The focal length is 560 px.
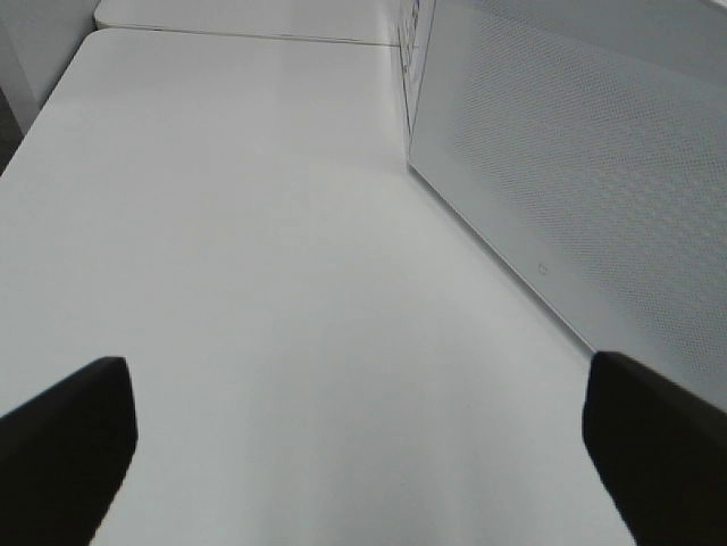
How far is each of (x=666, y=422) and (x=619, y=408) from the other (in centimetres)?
1.4

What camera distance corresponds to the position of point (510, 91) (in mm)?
378

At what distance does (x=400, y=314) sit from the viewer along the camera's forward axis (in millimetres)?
414

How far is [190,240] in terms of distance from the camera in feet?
1.48

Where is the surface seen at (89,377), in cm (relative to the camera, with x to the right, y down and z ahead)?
(-5.0, 2.4, 10.4)

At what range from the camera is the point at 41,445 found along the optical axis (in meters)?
0.09

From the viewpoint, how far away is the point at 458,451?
1.140 feet

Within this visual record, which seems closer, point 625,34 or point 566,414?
point 625,34

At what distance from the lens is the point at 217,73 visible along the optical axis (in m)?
0.61

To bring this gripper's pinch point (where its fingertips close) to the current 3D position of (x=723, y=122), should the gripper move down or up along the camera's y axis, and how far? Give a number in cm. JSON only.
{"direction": "up", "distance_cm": 8.9}

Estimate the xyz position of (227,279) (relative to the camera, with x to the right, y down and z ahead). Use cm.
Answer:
(-10.2, 2.4, 42.6)

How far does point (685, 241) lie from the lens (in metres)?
0.29

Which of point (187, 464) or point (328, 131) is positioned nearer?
point (187, 464)

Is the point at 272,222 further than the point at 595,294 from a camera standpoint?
Yes

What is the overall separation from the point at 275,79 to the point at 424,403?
1.299 feet

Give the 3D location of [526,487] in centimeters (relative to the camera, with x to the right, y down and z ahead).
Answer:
(9.8, 14.2, 33.6)

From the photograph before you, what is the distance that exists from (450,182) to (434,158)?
27 mm

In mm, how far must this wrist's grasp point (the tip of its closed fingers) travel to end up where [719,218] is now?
237

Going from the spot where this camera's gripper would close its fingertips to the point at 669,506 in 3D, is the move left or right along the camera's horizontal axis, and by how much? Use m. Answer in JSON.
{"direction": "right", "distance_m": 0.051}

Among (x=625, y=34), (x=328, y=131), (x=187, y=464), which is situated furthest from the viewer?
(x=328, y=131)

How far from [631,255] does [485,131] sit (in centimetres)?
14.1

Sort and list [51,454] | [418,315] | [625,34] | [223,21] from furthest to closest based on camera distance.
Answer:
[223,21]
[418,315]
[625,34]
[51,454]

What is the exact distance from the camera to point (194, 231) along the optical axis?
0.46 meters

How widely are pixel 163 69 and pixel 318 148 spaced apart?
0.21m

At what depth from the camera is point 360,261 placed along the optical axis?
1.465 ft

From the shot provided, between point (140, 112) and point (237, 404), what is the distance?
1.107 feet

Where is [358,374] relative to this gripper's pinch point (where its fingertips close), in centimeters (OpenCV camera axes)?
(-0.2, 5.4, 25.8)
